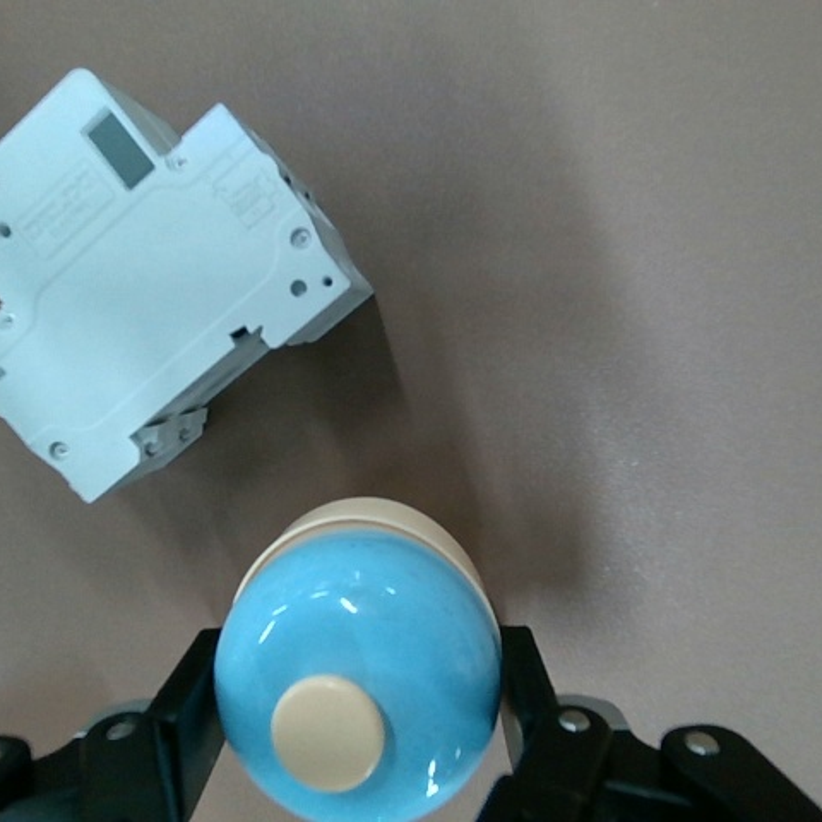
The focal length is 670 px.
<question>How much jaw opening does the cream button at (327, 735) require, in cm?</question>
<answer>2.0 centimeters wide.</answer>
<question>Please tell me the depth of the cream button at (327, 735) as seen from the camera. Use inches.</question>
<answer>4.4 inches.</answer>
